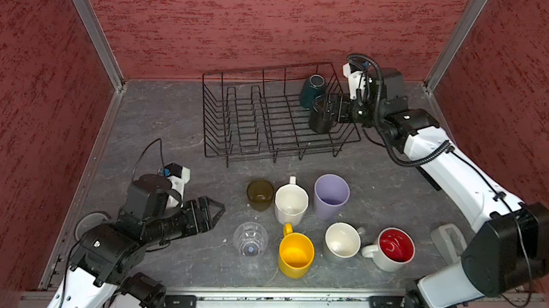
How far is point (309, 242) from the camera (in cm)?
76.7
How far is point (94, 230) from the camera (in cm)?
50.1
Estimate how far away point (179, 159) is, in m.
1.025
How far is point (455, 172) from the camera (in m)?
0.508
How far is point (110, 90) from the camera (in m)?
1.255
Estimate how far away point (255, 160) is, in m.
1.019
